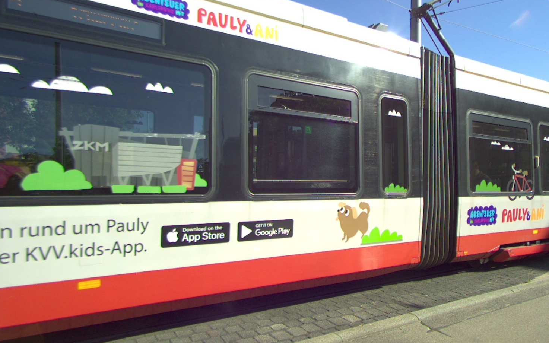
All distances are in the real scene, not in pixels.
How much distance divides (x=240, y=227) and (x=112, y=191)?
1168mm

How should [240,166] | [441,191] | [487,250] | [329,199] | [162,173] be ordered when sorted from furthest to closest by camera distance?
[487,250]
[441,191]
[329,199]
[240,166]
[162,173]

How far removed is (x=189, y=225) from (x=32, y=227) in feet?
3.73

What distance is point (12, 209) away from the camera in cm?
276

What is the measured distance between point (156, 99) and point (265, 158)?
2.58 m

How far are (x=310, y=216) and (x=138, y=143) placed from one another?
1.84m

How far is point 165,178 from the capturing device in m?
3.27

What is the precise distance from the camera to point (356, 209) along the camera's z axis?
4.26m

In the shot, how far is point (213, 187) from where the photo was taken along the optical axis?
11.3ft

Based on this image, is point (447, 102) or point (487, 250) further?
point (487, 250)

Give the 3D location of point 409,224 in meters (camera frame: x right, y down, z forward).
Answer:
(1.80, 0.67, 4.72)

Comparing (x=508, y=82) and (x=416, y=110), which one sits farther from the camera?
(x=508, y=82)

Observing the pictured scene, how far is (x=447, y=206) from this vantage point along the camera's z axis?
17.2ft

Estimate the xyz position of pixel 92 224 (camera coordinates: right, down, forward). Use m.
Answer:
(-1.41, 0.40, 2.98)

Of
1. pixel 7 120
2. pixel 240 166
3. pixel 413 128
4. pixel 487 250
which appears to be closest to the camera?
pixel 7 120

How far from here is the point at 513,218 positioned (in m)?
5.86

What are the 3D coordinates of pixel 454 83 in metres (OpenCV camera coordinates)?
(2.71, -1.28, 5.34)

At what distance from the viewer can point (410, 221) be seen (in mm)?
4726

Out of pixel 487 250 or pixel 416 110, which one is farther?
pixel 487 250

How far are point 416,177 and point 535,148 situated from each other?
302 centimetres

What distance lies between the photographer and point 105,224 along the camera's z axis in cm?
300

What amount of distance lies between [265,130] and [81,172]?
1.67 meters

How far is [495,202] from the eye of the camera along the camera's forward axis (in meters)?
5.58
